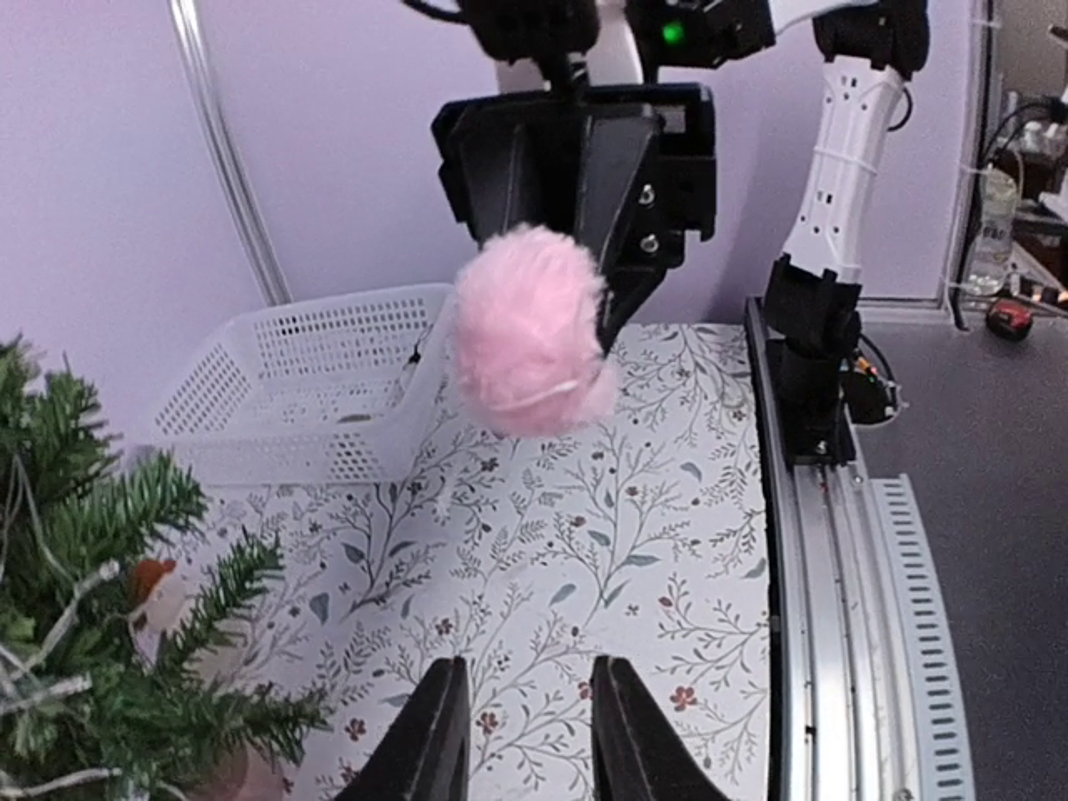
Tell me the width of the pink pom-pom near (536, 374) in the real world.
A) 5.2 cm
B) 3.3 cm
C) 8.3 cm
B)
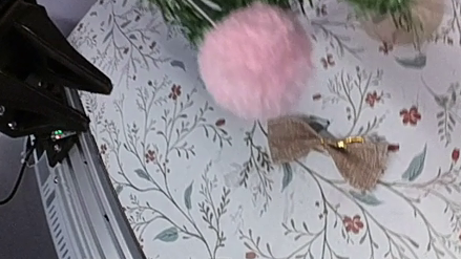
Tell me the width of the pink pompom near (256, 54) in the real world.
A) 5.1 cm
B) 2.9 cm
A)
